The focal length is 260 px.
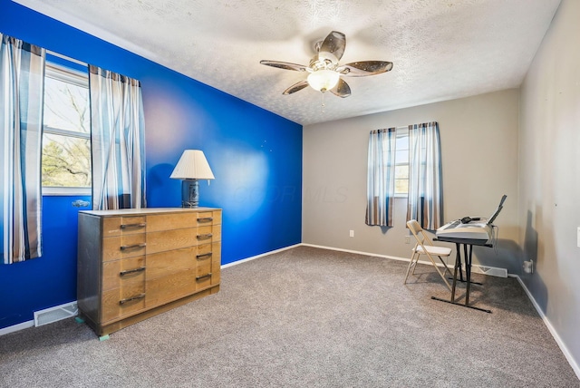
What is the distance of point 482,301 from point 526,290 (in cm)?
66

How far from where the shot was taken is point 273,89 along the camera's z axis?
344cm

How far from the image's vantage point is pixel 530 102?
274 centimetres

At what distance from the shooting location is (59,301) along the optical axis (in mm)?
2119

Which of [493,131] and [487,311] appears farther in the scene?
[493,131]

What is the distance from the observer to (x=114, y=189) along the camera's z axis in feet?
7.75

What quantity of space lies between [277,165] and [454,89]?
2812 millimetres

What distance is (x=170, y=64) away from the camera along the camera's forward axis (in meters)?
2.82

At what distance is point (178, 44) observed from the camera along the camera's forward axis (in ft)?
8.00

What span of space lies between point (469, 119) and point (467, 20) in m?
1.96

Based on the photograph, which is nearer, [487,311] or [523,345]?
[523,345]

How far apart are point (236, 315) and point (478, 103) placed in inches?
159

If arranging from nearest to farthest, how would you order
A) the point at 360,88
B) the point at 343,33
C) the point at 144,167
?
the point at 343,33
the point at 144,167
the point at 360,88

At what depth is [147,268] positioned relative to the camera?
209cm

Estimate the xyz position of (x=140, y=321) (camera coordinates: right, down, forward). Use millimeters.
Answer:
(-1204, 1028, 2072)

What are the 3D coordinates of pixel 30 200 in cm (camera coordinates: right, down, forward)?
(-194, 5, 192)

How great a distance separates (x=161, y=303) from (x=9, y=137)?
64.9 inches

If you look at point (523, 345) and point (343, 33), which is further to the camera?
point (343, 33)

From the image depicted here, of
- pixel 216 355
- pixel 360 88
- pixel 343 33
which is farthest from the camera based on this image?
pixel 360 88

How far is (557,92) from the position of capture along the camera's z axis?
1.92 meters

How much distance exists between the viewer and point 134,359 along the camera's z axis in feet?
5.30

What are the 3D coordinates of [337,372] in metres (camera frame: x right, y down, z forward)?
(0.28, 1.05, 1.52)

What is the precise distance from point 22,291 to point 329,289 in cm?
263
